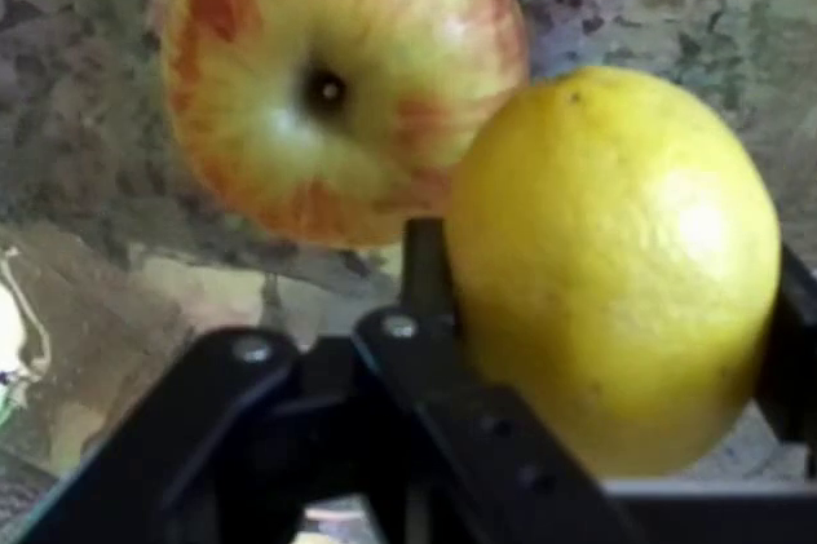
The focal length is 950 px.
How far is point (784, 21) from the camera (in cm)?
22.9
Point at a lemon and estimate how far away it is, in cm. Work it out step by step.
Location: (609, 215)
Endpoints: (477, 137), (754, 381)
Apparent span = √((754 − 477)² + (381 − 137)²) = 369 px
Real span ≈ 5.7 cm
Distance from the camera = focal length × real span ÷ apparent span = 950 × 5.7 ÷ 369 = 14.7 cm
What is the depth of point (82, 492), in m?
0.09
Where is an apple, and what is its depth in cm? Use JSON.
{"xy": [344, 27], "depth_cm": 18.8}
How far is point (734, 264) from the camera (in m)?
0.14
